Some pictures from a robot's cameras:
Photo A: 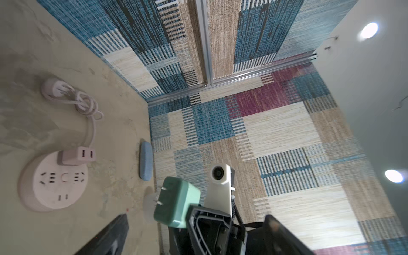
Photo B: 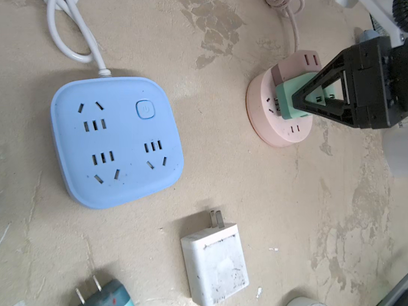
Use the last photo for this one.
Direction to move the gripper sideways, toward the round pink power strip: right.
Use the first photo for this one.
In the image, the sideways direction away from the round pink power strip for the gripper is right.
